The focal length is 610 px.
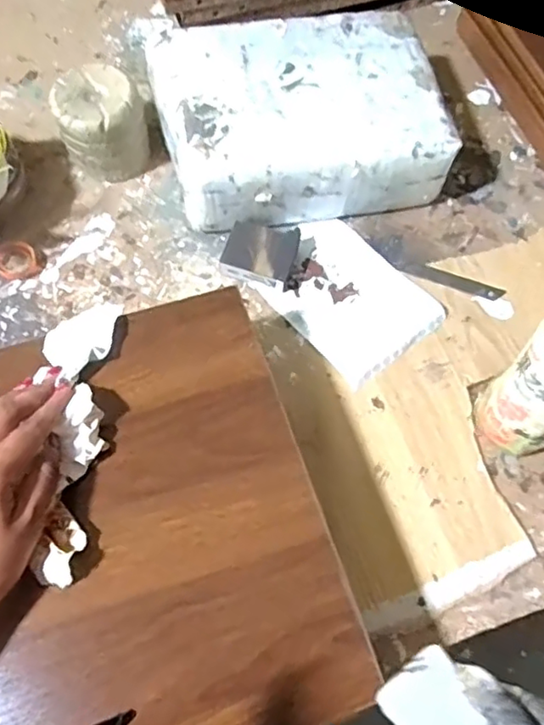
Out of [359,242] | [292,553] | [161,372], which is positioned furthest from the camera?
[359,242]

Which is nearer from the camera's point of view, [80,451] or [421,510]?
[80,451]

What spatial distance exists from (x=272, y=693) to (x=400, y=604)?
14.7 cm

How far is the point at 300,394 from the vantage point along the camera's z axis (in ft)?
1.865

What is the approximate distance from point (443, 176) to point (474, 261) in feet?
0.311

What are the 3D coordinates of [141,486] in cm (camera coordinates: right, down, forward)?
(-9.3, 8.8, 43.8)

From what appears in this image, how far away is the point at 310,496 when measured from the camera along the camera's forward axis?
0.435 metres

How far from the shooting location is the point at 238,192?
1.937 feet

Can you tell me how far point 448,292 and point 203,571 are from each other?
0.373 m

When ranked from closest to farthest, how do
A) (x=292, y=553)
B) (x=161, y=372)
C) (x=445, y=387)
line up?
(x=292, y=553)
(x=161, y=372)
(x=445, y=387)

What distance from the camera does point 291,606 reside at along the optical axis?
400mm

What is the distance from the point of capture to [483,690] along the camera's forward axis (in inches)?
13.48

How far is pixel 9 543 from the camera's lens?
0.373 meters

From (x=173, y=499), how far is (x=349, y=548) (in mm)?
160

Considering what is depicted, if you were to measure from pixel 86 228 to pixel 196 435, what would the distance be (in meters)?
0.312

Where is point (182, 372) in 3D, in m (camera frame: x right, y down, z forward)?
(-0.070, 0.008, 0.479)

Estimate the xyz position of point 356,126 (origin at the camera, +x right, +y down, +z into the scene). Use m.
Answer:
(0.082, -0.230, 0.594)

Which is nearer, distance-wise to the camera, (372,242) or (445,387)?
(445,387)

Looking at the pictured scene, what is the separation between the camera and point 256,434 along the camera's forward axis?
45.8 centimetres

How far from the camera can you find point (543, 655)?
133.9cm

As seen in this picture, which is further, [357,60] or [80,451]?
[357,60]

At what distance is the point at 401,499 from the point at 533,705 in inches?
8.03

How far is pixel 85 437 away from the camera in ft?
1.429
